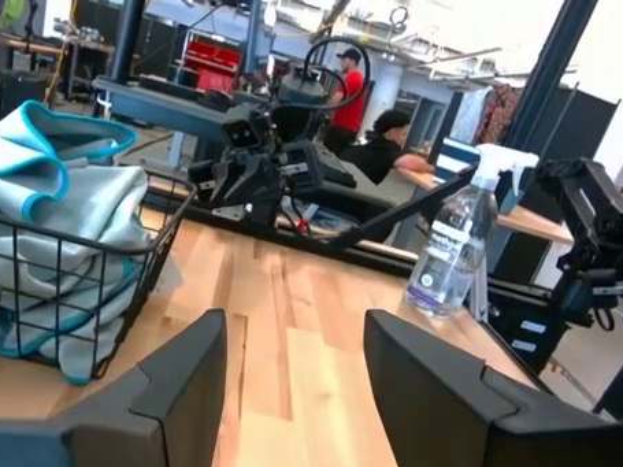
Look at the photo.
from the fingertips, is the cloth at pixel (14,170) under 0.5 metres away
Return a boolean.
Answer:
true
